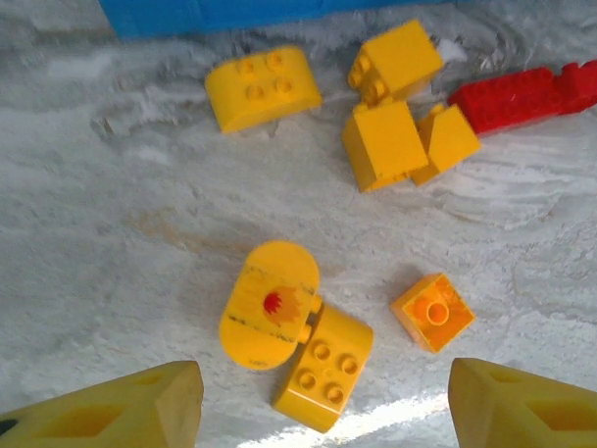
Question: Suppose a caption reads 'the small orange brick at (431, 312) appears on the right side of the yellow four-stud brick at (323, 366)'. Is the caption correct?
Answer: yes

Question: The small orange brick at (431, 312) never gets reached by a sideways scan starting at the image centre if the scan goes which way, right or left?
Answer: left

